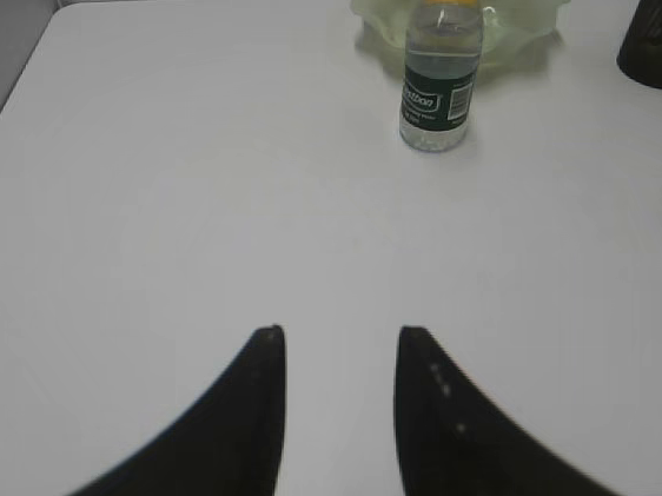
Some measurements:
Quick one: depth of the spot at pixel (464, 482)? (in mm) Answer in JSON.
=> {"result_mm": 70}
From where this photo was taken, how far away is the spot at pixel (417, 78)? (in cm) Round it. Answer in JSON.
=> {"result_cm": 45}
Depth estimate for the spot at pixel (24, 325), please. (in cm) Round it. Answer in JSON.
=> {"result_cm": 40}
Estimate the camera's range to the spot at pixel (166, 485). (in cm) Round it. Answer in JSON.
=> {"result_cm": 7}
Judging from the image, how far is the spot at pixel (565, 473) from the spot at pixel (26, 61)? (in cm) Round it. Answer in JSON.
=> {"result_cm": 66}
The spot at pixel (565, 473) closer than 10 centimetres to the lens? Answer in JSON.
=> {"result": true}
